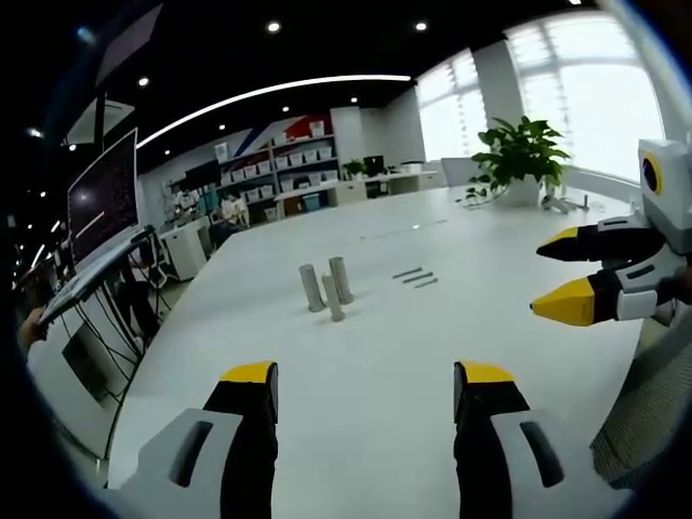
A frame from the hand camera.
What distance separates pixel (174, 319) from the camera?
0.333 meters
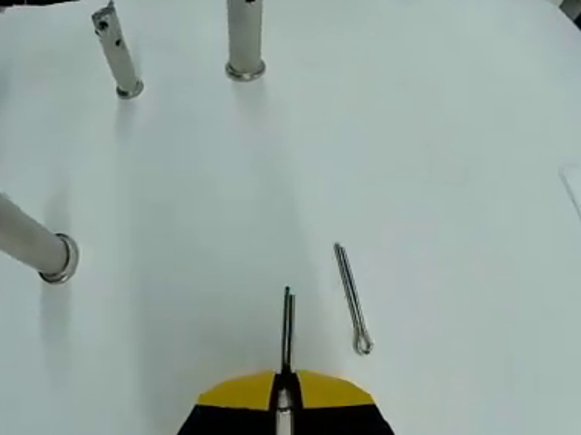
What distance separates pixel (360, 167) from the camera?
0.174 meters
